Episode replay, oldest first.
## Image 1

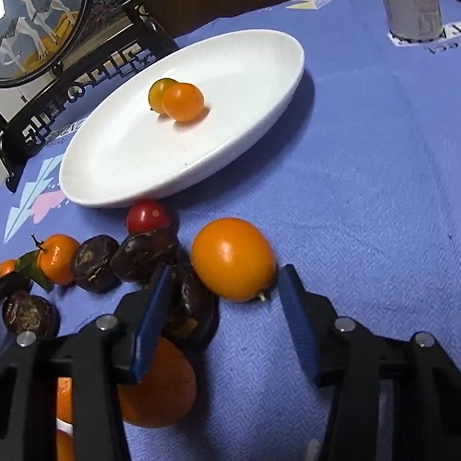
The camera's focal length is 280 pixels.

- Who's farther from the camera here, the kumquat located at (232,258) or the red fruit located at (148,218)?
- That would be the red fruit.
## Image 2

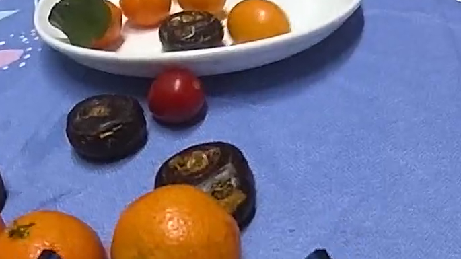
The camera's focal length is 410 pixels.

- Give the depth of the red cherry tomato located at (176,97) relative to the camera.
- 21.0 centimeters.
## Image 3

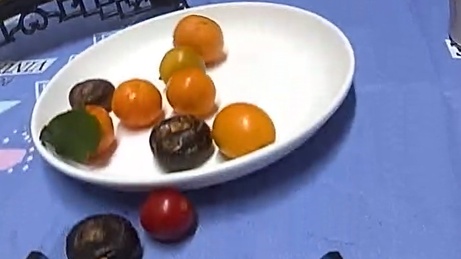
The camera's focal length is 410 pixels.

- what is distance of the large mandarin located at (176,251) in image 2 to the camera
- I'd say 12.7 centimeters.
